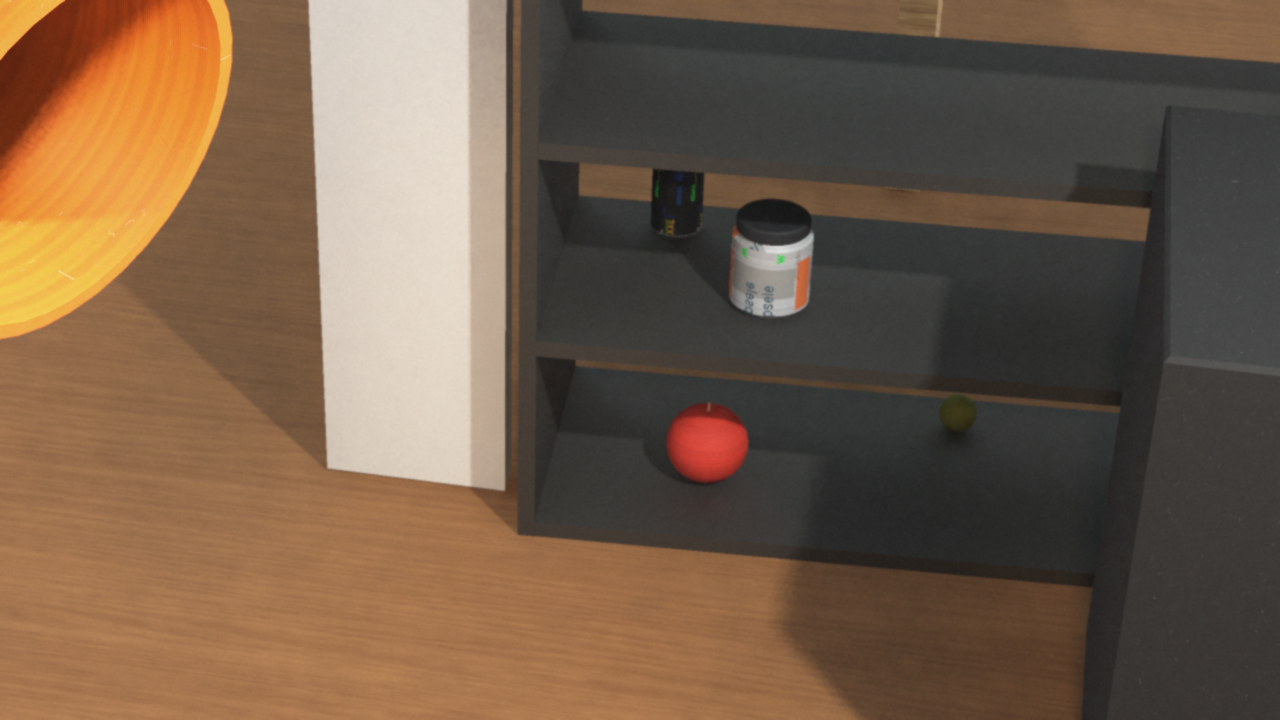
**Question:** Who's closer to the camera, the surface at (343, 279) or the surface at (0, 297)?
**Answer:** The surface at (0, 297) is the nearer one.

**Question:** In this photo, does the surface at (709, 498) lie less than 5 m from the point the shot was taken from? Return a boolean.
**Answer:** true

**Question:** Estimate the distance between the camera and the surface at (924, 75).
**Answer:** The camera is 2.49 m from the surface at (924, 75).

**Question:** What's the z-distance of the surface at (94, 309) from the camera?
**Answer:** Depth: 2.92 m.

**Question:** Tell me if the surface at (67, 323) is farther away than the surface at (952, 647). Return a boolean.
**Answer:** true

